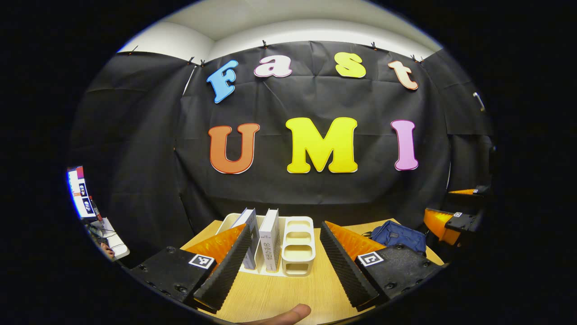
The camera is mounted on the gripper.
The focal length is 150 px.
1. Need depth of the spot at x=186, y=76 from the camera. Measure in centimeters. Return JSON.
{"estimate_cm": 61.4}
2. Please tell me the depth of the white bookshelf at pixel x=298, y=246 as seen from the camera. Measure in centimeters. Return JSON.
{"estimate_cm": 35.6}
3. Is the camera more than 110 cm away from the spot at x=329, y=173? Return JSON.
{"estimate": false}
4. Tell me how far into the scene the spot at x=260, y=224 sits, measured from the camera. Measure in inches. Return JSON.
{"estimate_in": 19.1}
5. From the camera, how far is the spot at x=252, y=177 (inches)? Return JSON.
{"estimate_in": 25.3}
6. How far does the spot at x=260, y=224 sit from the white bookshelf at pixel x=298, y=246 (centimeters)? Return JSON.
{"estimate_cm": 18.6}
